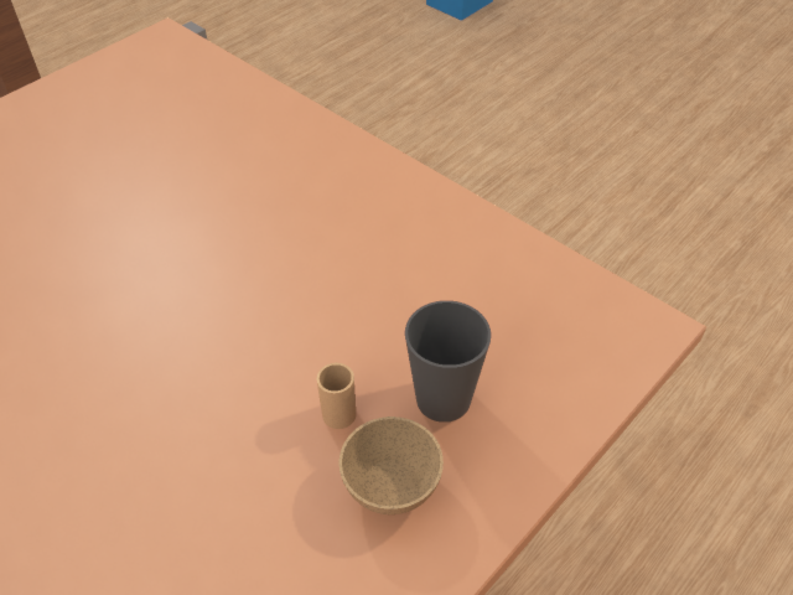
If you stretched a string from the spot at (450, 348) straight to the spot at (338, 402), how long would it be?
13.4 centimeters.
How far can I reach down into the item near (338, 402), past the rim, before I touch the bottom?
5.9 centimeters.
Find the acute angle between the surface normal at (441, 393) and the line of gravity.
84°.
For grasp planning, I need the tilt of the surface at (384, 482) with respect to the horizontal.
0°.
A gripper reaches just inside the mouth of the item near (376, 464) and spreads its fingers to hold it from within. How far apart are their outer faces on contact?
9.3 centimeters.
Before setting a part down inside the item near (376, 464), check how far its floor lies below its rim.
4.5 centimeters.
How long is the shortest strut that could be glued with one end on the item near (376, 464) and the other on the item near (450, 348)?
3.2 centimeters.
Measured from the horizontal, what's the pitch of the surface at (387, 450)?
55°.
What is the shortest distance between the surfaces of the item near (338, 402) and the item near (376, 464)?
3.2 centimeters.
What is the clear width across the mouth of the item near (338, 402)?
3.2 centimeters.
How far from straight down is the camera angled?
41°.
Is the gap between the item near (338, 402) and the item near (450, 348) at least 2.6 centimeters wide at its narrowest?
Yes.
